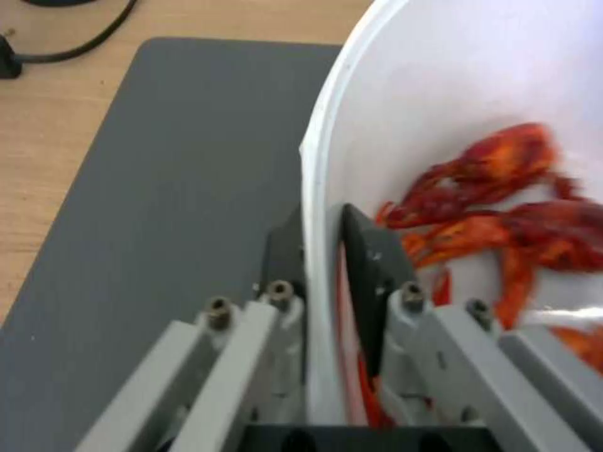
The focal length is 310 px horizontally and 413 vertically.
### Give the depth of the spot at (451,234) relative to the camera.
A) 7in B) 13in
A

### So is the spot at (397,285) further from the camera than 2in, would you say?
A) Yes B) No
A

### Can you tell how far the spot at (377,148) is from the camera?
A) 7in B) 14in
A

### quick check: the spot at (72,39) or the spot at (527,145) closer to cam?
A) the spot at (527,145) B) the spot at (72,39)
A

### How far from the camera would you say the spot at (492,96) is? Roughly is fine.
7in

